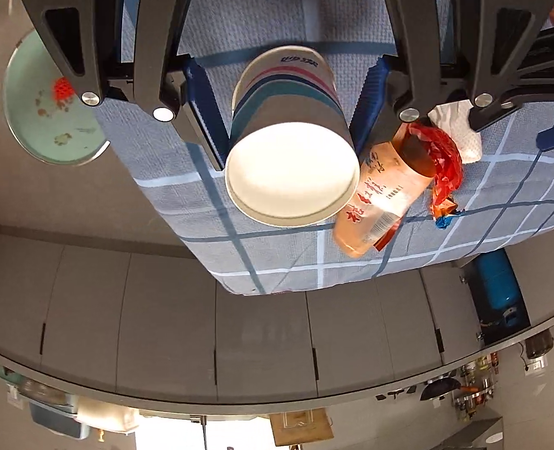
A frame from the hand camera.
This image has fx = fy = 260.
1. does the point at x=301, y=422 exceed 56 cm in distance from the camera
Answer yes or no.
Yes.
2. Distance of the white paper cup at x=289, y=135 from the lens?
The white paper cup at x=289, y=135 sits about 8.4 cm away.
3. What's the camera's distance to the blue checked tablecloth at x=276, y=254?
The depth is 36.1 cm.
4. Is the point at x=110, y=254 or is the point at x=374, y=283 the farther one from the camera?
That's the point at x=374, y=283.
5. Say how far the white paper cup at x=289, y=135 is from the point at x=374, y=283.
My estimate is 142.3 cm.
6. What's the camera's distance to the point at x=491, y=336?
Roughly 128.4 cm from the viewpoint.
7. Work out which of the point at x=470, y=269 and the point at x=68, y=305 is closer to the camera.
the point at x=68, y=305
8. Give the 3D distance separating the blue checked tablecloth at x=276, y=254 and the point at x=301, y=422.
Best guess: 137.0 cm.
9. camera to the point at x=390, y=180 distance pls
Looks like 20.2 cm.
